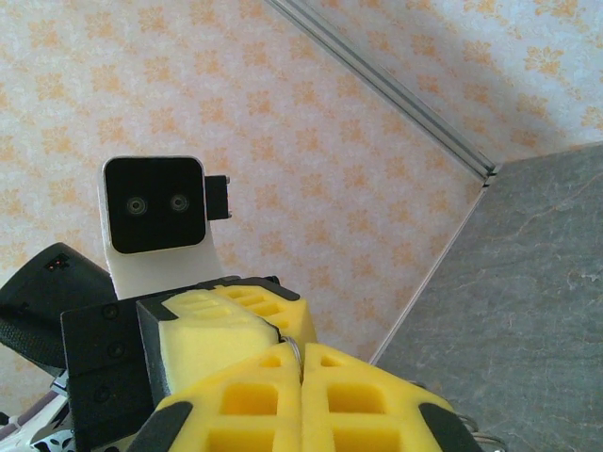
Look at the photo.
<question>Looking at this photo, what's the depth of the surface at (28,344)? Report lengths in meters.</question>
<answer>~0.213m.</answer>
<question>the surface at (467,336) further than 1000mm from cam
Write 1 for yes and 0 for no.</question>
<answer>0</answer>
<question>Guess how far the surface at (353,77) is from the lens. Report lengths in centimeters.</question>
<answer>~76.1cm.</answer>
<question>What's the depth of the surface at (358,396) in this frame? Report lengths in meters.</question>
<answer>~0.072m.</answer>
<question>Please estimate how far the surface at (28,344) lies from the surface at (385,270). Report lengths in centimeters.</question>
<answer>~67.2cm.</answer>
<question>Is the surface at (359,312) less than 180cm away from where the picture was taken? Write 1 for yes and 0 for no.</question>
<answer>1</answer>
